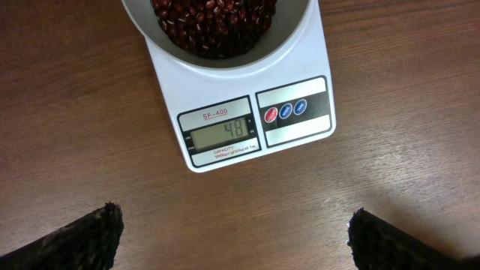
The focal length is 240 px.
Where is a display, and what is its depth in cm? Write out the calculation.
Position in the image: (230, 131)
Edges: (193, 142), (246, 127)
Span in pixels = sqrt((246 - 193)^2 + (142 - 127)^2) = 55 px
Physical span ≈ 5.1 cm
Distance from the camera = focal length * physical span / span in pixels = 240 * 5.1 / 55 = 22.3 cm
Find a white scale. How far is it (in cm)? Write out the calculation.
Position in the image: (256, 113)
Edges: (167, 107), (329, 70)
Span in pixels = sqrt((329 - 167)^2 + (107 - 70)^2) = 166 px
Physical span ≈ 15.1 cm
Distance from the camera = focal length * physical span / span in pixels = 240 * 15.1 / 166 = 21.8 cm
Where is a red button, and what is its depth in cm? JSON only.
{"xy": [272, 112], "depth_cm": 22.9}
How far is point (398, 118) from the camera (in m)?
0.26
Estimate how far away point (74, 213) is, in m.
0.25
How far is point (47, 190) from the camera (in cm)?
24.0
